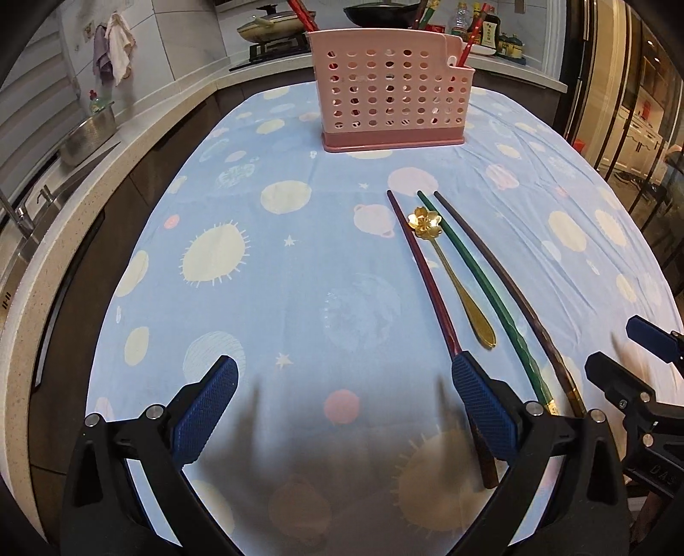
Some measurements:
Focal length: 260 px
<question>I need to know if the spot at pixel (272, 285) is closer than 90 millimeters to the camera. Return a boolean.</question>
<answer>false</answer>
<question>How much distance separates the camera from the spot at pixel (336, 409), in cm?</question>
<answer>13.0 centimeters</answer>
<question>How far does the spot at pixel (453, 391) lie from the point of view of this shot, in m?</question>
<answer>0.129 meters</answer>
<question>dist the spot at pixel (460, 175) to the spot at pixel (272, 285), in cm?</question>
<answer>21.1 centimeters</answer>
